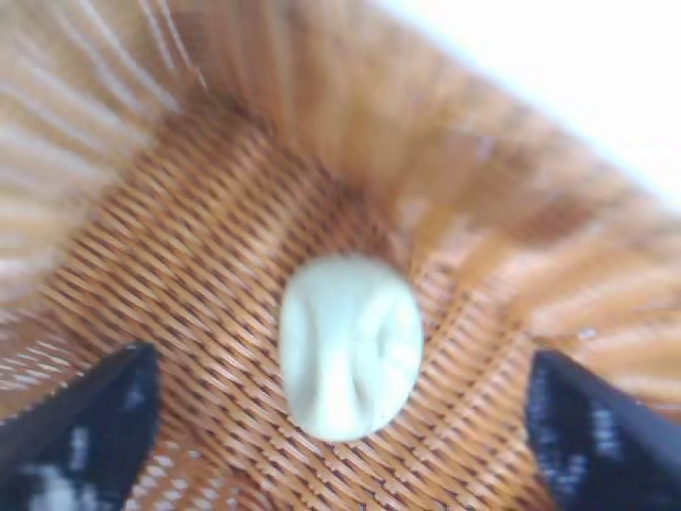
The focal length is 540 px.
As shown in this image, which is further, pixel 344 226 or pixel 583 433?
pixel 344 226

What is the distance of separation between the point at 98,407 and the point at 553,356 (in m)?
0.09

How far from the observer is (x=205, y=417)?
9.13 inches

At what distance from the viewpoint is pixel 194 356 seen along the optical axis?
0.769ft

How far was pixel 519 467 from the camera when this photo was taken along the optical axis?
0.23 m

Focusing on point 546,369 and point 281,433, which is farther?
point 281,433

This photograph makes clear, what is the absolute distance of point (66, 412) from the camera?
8.7 centimetres

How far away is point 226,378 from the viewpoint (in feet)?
0.77

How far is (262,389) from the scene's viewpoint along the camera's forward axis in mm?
232

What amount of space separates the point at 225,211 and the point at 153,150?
4.2 centimetres

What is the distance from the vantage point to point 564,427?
4.02 inches

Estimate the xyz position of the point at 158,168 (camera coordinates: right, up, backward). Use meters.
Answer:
(-0.081, 0.033, -0.240)

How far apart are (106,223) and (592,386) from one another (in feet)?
0.68

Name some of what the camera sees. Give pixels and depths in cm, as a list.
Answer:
- woven floor (193,235): 23.8 cm

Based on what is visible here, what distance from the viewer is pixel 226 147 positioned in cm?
24.1

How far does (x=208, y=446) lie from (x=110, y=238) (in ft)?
0.32

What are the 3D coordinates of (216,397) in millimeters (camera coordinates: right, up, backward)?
(-54, -65, -233)
